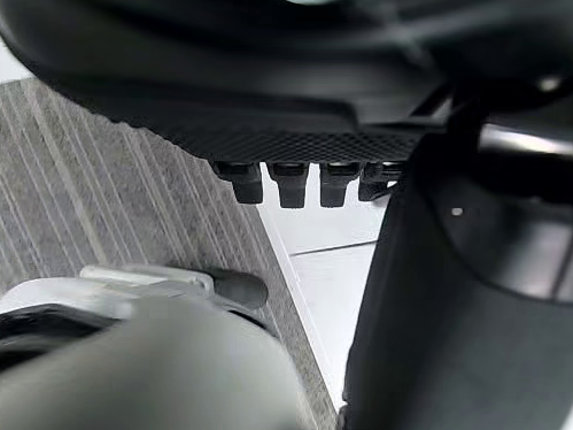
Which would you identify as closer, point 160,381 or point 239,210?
point 160,381

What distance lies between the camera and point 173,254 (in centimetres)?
62.3

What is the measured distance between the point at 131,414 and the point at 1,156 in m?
0.657

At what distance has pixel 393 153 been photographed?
0.067m

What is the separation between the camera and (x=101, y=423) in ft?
0.241

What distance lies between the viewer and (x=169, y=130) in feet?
0.227

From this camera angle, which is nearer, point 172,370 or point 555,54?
point 555,54

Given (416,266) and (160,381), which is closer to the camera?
(416,266)

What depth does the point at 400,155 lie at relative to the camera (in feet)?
0.222

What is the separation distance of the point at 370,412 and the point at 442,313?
0.026m

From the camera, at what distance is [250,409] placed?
0.326ft

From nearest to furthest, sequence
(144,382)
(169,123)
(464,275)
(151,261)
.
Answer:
1. (464,275)
2. (169,123)
3. (144,382)
4. (151,261)

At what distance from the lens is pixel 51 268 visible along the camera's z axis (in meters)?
0.579

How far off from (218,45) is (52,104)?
0.685 meters

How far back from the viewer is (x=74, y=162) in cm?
60.3

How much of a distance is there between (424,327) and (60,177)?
673 mm

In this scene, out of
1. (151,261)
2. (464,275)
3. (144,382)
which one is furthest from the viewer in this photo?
(151,261)

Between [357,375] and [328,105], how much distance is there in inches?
1.89

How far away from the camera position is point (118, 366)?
0.097 m

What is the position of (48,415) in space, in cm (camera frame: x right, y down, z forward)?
(-4.9, 4.1, 7.1)

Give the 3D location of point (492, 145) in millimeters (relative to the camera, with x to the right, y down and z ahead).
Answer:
(27, -9, 44)

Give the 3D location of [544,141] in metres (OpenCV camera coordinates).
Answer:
(0.034, -0.010, 0.045)

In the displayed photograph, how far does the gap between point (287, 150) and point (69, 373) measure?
7.7cm
